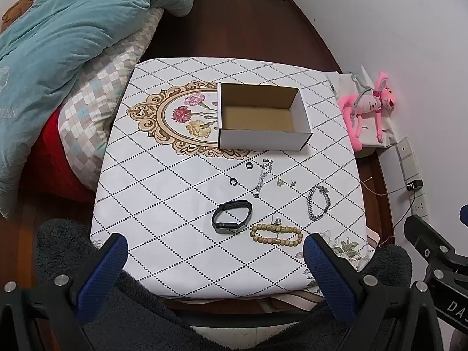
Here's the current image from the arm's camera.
> Distance of the white cardboard box at pixel column 257, row 117 relative to the black watch at pixel column 222, row 227?
25.7cm.
> How wide is the black watch at pixel column 222, row 227 from the gripper's point of view?
7.0cm.
> Which of the two, the patterned pillow at pixel column 87, row 112 or the black watch at pixel column 222, row 227, is further from the camera?
The patterned pillow.
> Quick one: depth of the white cardboard box at pixel column 257, row 117?
46.7cm.
